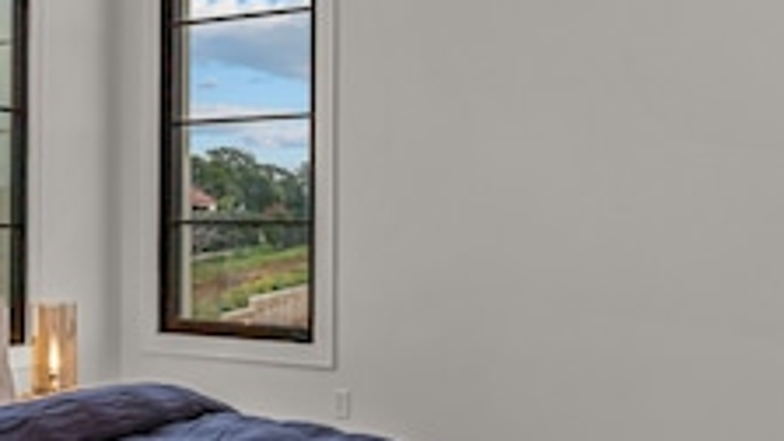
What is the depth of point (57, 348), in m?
4.289
